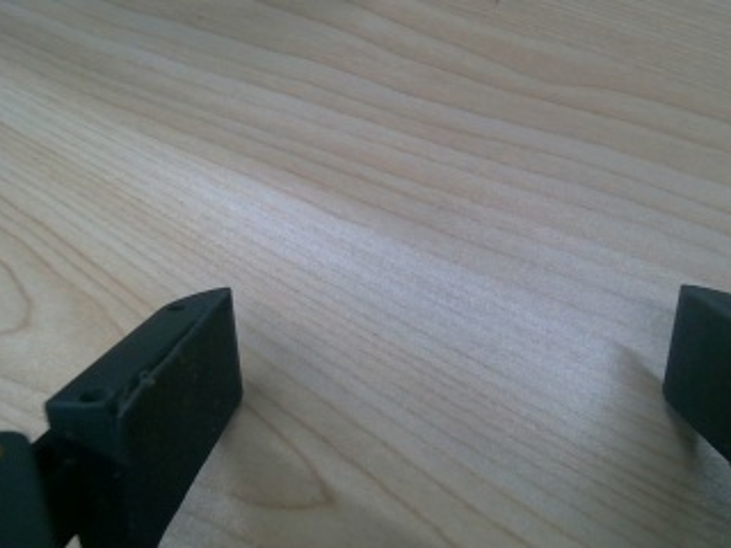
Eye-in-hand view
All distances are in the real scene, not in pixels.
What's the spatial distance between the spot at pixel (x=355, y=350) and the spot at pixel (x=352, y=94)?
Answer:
Roughly 0.085 metres.
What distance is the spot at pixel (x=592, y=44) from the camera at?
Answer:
That's 0.159 metres.
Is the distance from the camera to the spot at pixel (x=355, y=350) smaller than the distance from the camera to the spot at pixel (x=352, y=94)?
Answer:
Yes
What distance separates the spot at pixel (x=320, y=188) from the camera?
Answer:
The spot at pixel (x=320, y=188) sits about 0.139 metres away.
